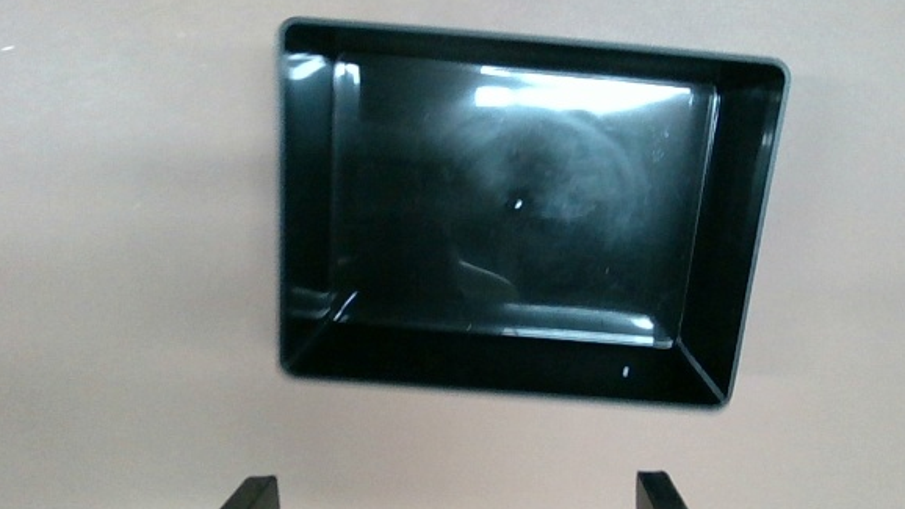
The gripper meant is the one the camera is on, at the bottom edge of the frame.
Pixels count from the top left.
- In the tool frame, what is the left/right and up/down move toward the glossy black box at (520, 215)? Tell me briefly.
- It's 3.2 cm to the right and 6.0 cm up.
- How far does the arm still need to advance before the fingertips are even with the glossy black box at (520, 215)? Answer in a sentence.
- For the fingertips to be even with the glossy black box at (520, 215), the arm must advance 34.9 cm.
